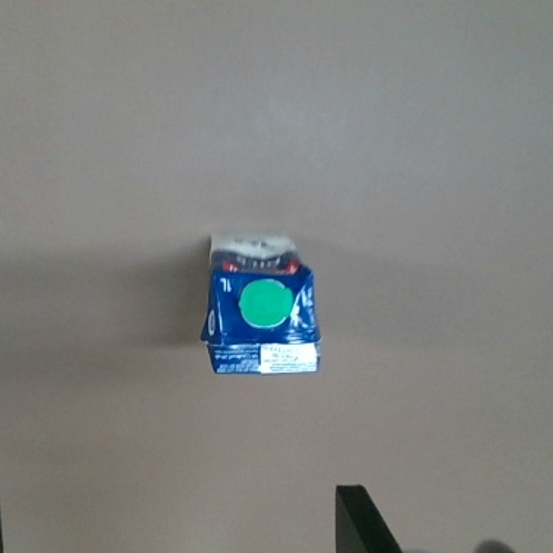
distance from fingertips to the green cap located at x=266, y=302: 0.232 meters
